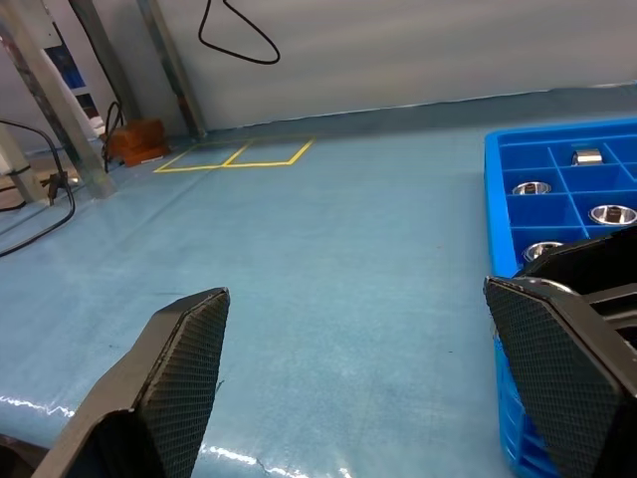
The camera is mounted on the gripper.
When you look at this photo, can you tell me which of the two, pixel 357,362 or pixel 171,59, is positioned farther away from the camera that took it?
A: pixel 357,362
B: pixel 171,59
B
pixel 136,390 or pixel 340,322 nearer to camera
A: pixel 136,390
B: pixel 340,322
A
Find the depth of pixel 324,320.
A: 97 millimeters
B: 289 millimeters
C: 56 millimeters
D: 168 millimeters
B
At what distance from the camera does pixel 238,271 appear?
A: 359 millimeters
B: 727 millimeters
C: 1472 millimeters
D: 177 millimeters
A
